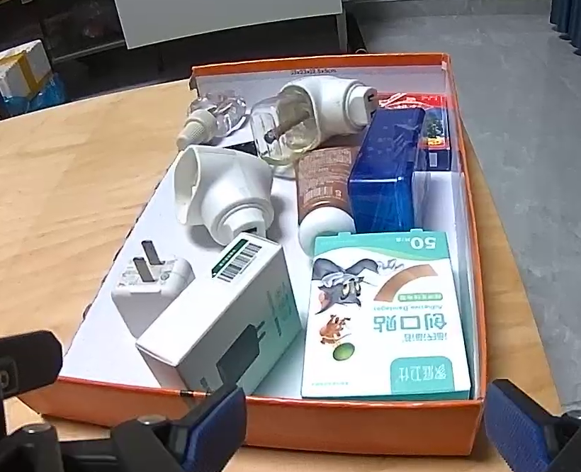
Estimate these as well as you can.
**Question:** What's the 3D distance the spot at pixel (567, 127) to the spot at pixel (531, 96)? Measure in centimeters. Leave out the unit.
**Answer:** 17.3

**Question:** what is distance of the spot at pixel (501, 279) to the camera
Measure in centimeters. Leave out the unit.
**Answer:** 26.9

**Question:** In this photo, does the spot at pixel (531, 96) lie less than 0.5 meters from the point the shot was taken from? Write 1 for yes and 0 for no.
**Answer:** 0

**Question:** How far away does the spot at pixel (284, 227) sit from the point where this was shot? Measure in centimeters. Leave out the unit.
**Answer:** 33.6

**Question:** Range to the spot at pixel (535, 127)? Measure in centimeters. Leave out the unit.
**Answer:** 110.3

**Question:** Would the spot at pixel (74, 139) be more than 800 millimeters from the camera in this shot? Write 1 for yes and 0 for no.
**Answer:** 0

